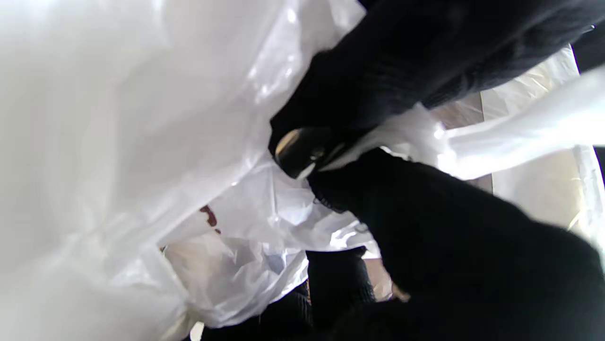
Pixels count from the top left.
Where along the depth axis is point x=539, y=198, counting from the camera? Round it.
~21 inches.
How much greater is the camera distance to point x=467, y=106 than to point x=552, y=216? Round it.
~6 inches.
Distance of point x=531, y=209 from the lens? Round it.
~21 inches.
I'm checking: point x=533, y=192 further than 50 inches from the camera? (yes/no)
No.
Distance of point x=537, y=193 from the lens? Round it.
~21 inches.
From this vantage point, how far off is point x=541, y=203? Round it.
~21 inches.
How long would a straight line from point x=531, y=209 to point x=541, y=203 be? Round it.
~1 inch.
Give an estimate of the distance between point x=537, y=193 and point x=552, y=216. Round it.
~2 inches.
